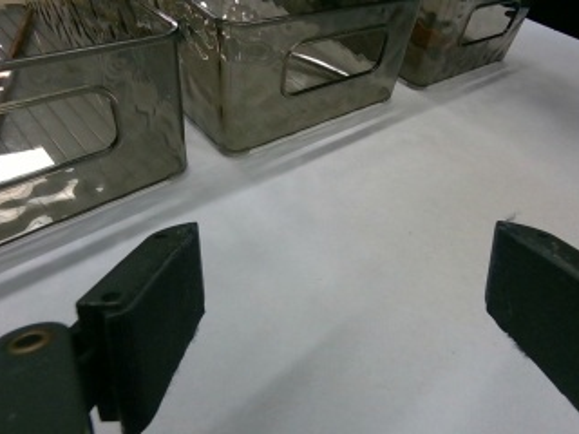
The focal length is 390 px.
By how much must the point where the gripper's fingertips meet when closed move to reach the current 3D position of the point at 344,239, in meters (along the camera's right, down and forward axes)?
(0.011, 0.004, 0.084)

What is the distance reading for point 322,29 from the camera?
8.17 inches

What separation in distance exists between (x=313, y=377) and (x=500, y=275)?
8.5 cm

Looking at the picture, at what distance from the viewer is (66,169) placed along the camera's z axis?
168 millimetres

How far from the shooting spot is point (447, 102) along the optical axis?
312mm

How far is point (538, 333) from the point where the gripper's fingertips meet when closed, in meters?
0.052

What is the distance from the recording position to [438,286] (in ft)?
0.597

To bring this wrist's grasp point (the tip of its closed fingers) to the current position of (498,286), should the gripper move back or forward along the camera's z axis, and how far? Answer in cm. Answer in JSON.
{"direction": "back", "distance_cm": 2.3}

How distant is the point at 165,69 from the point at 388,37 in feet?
0.485

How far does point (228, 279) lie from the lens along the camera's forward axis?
175mm

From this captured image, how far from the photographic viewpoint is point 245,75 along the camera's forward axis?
0.646 feet

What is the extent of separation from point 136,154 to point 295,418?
0.134 meters

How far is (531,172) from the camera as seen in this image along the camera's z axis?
25.5 centimetres

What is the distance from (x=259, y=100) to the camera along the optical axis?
21.3 cm

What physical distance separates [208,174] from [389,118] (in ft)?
0.468

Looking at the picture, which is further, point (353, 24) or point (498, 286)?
point (353, 24)

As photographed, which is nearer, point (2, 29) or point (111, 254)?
point (111, 254)

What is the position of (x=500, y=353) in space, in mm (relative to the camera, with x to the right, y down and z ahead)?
(89, 58, 160)

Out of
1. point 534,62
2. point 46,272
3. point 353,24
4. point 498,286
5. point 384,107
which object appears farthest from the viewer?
point 534,62

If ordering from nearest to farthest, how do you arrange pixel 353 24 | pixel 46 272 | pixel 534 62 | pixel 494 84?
pixel 46 272 < pixel 353 24 < pixel 494 84 < pixel 534 62

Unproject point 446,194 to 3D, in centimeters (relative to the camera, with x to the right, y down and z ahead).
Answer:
(9.4, -1.4, 23.0)

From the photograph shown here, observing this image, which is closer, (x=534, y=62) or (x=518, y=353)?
(x=518, y=353)

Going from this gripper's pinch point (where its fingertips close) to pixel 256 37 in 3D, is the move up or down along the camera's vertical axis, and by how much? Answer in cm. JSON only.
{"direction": "up", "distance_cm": 9.2}

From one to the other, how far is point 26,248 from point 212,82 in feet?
0.379

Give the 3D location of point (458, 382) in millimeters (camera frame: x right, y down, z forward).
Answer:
(67, 65, 150)

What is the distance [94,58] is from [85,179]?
0.177 feet

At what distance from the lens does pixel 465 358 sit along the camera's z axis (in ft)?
0.516
